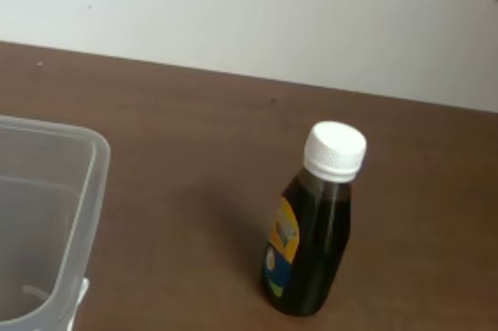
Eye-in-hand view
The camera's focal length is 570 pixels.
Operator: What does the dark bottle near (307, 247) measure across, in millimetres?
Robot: About 40 millimetres.
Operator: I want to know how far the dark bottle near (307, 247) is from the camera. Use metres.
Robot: About 0.313 metres.
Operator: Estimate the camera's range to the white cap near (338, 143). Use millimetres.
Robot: About 294 millimetres.
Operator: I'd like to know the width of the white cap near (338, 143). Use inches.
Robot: About 1.1 inches.
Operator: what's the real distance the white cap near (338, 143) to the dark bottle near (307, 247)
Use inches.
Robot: About 2.4 inches.
